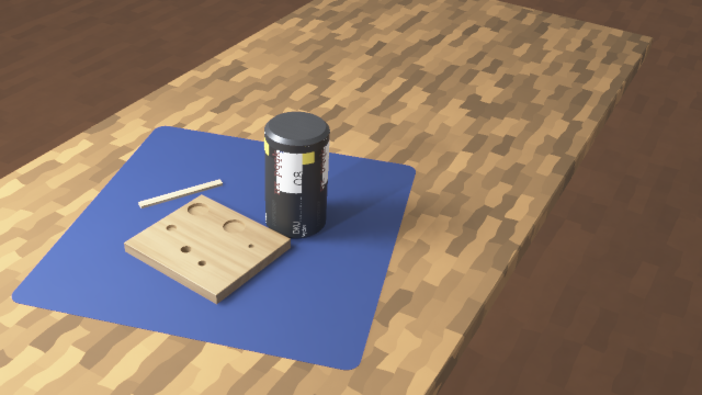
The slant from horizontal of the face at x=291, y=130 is 0°.
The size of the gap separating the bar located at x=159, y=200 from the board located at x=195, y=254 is 2.1cm.
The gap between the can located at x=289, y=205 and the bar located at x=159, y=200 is 7.7cm.
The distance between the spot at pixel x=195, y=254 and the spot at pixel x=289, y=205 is 10.6cm.
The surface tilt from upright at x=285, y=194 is 0°.
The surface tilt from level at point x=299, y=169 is 90°.
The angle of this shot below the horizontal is 35°.
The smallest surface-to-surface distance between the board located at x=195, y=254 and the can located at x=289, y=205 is 0.5cm.
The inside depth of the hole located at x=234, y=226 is 0.3cm.
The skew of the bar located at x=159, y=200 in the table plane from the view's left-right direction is 32°.
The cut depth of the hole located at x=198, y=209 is 0.4cm.
